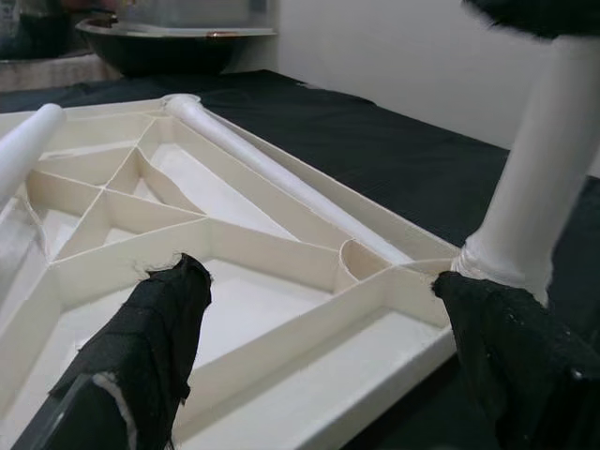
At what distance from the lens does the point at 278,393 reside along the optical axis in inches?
6.90

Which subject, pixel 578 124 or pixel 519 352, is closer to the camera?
pixel 519 352

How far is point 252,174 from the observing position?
1.069 feet

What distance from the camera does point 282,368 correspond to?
18.7 cm

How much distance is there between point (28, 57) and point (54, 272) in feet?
3.21

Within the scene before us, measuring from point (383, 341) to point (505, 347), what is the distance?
0.14 m

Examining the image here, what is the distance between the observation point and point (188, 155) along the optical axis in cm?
40.0

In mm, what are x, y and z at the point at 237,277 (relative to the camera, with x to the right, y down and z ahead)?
(-44, 34, 246)

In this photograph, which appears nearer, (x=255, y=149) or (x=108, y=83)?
(x=255, y=149)

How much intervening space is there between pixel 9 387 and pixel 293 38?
0.80 metres

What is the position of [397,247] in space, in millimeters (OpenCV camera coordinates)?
(63, 15, 262)

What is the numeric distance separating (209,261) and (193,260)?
165 mm

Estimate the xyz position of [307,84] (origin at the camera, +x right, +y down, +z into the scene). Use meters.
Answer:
(0.003, -0.296, 0.804)

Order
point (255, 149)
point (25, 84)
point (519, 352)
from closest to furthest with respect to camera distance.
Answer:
point (519, 352), point (255, 149), point (25, 84)

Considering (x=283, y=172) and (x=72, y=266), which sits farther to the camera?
(x=283, y=172)

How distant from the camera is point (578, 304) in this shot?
10.20 inches

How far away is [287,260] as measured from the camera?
0.24 m

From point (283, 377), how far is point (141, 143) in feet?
0.95

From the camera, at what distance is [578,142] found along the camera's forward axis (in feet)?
0.59

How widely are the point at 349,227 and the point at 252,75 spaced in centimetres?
67.1

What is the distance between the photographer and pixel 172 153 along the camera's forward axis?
1.325 ft

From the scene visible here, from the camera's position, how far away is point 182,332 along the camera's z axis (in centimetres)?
8.2

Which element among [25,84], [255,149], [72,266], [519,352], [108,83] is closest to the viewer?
[519,352]
